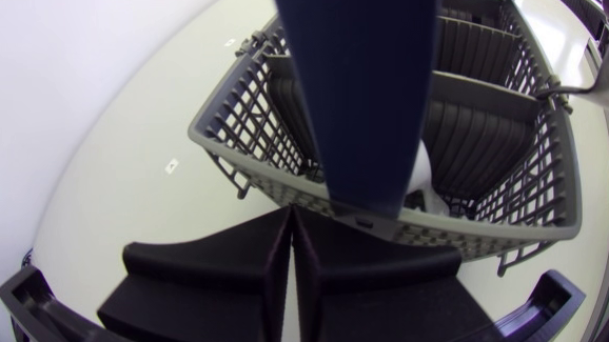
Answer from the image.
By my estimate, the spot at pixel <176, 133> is 276 mm from the camera.
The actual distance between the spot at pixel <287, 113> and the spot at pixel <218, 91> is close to 47 mm.
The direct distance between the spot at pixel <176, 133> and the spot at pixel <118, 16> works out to 396 mm.
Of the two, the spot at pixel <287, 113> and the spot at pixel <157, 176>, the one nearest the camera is the spot at pixel <287, 113>.
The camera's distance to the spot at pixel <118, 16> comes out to 331 mm.
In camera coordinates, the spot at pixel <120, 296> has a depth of 32 mm.
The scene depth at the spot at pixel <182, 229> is 208 mm.
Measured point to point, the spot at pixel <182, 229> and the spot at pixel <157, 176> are 89 mm apart.
